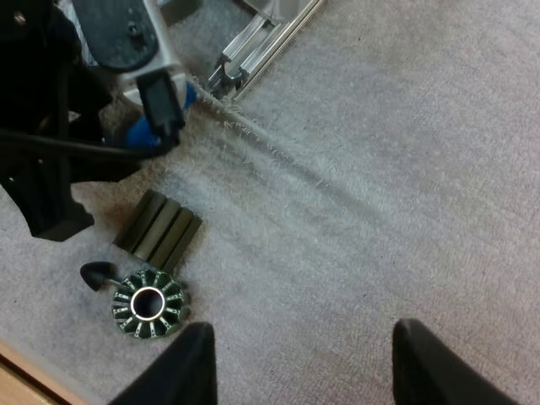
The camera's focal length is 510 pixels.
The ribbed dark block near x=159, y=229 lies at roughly 31 centimeters from the camera.
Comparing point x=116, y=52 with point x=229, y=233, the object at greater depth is point x=229, y=233.
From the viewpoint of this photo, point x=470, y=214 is 36 centimeters away.
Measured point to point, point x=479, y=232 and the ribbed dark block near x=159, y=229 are 22 centimeters apart.
